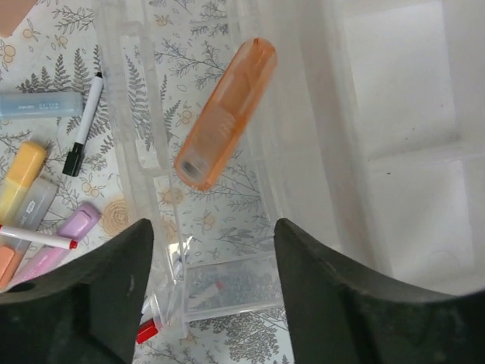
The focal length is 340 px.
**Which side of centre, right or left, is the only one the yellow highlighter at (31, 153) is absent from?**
right

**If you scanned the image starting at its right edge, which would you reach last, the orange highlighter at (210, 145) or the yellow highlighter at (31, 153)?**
the yellow highlighter

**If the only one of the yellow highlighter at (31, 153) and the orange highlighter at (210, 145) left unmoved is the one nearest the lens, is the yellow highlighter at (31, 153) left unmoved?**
no

